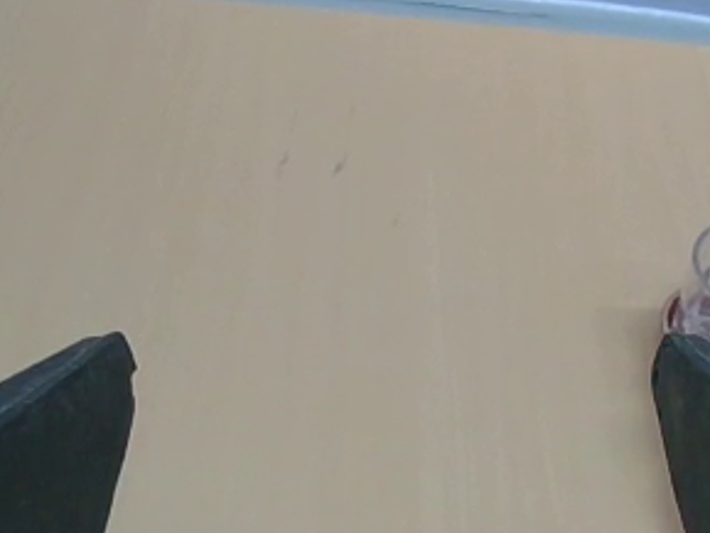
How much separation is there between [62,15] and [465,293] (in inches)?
13.64

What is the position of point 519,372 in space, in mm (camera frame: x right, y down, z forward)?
(86, 55, 494)

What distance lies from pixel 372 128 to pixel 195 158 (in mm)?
111

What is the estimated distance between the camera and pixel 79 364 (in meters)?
0.133

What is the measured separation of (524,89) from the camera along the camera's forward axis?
0.637 m

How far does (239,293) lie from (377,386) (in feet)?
0.301

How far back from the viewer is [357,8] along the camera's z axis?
689mm

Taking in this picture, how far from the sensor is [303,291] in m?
0.521

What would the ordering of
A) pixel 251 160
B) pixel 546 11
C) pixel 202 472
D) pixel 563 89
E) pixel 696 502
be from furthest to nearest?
pixel 546 11 → pixel 563 89 → pixel 251 160 → pixel 202 472 → pixel 696 502

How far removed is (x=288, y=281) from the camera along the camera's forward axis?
525 millimetres

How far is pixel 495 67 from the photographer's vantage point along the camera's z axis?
25.63 inches

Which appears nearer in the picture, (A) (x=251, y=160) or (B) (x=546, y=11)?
(A) (x=251, y=160)

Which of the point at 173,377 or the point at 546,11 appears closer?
the point at 173,377

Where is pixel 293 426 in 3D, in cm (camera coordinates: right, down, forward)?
(-2.9, 7.7, 46.9)

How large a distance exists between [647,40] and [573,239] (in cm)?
21.6

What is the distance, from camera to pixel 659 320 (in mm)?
519

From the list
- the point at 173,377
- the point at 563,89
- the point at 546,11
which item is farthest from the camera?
the point at 546,11

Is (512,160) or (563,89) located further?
(563,89)

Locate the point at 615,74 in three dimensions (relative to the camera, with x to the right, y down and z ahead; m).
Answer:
(0.181, -0.133, 0.654)

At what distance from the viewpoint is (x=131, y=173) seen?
570 millimetres

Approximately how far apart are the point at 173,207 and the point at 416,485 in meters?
0.216

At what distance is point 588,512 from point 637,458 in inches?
1.61

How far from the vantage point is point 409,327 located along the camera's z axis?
50.8 cm
